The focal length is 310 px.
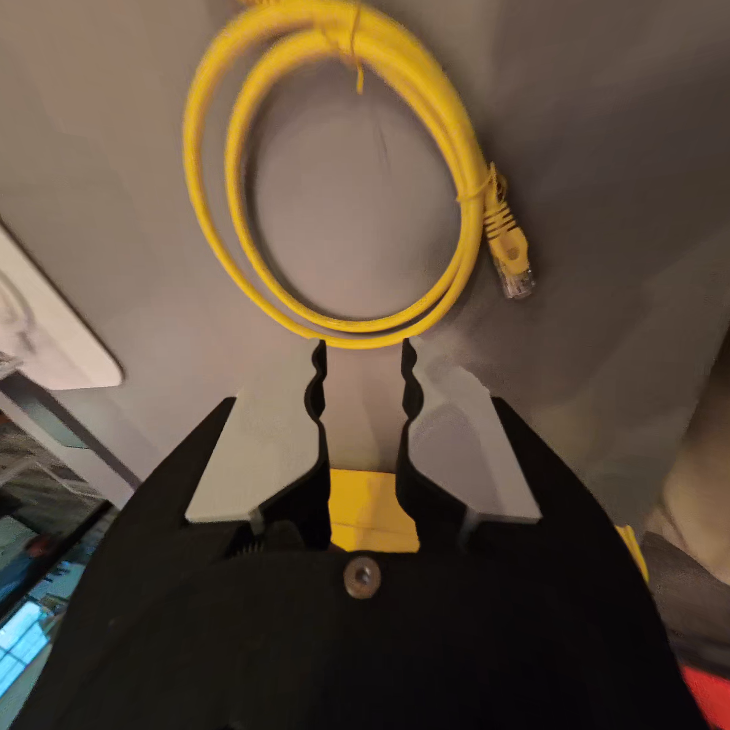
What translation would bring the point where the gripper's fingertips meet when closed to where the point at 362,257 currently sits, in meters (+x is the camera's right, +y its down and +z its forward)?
(-0.002, -0.044, 0.013)

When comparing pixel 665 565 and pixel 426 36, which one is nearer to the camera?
pixel 426 36

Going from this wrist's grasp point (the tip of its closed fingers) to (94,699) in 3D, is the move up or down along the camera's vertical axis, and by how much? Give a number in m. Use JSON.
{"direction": "down", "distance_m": 0.052}

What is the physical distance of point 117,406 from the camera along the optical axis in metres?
0.331

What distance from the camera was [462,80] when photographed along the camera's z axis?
0.108 meters

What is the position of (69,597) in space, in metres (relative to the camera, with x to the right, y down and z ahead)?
(-4.315, 3.389, 4.464)

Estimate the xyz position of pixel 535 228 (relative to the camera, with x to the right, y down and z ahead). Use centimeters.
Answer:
(7.1, -5.7, 12.7)

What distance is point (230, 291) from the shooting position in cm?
19.3

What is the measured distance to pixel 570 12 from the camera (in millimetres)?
93

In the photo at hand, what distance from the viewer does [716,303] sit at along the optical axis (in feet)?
0.405

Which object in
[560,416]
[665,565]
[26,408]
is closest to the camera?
[560,416]

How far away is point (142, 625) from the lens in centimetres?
4.4

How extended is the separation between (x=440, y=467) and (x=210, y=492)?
0.051 metres

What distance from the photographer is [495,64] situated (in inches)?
4.08

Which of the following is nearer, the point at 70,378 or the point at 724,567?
the point at 724,567

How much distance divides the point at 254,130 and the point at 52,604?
720.1cm

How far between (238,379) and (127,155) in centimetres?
14.9

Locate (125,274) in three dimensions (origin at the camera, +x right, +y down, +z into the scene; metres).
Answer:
(-0.166, -0.063, 0.212)

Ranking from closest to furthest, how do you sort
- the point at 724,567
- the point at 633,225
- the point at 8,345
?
1. the point at 633,225
2. the point at 724,567
3. the point at 8,345

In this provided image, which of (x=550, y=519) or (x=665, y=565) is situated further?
(x=665, y=565)

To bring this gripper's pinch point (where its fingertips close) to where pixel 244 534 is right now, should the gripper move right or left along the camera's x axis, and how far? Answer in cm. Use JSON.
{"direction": "left", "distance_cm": 2.4}

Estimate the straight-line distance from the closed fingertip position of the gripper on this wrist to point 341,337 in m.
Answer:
0.048

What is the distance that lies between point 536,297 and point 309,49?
0.428 ft

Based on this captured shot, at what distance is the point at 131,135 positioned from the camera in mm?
154

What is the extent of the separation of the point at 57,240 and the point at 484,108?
0.903 feet

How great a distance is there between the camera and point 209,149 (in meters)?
0.147

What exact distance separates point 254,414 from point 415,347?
0.061 metres
